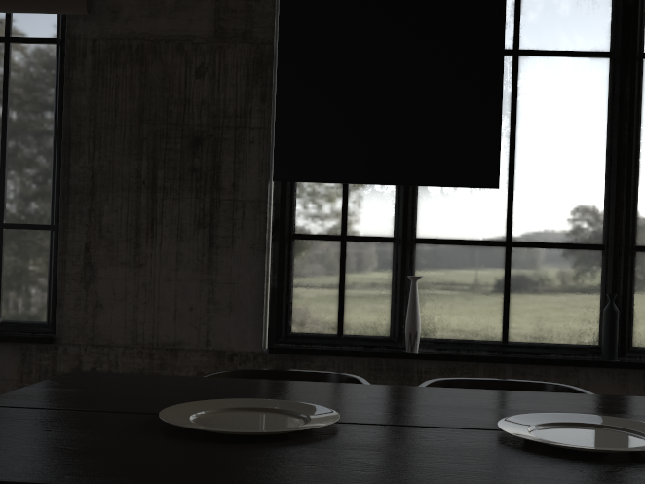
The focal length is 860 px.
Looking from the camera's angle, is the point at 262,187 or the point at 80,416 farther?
the point at 262,187

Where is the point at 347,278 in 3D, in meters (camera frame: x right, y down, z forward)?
(0.14, 0.20, 4.72)

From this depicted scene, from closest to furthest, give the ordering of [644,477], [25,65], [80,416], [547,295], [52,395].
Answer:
[644,477] < [80,416] < [52,395] < [547,295] < [25,65]

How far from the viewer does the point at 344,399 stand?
9.83 feet

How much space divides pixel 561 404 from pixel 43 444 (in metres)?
1.75

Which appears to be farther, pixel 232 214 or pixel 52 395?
pixel 232 214

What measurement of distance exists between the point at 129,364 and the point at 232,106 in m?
1.50

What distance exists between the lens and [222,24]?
4.72 metres

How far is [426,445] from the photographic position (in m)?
2.30

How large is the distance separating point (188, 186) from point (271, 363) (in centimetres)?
105

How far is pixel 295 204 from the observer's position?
4.76m

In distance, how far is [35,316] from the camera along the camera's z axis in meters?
4.91

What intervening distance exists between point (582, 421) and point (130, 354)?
280cm

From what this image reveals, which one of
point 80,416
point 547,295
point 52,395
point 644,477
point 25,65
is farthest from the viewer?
point 25,65

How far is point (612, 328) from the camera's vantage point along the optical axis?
4.41 m

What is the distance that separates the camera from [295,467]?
2025 mm

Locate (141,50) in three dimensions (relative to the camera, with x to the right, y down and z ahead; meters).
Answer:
(-0.97, -1.04, 4.76)

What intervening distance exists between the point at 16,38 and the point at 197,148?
122 centimetres

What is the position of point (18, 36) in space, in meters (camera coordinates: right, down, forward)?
(-1.68, -1.14, 4.95)

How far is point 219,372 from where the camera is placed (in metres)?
3.69

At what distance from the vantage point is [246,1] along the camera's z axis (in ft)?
15.4

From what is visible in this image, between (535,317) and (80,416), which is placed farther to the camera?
(535,317)

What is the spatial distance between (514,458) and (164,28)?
11.0ft
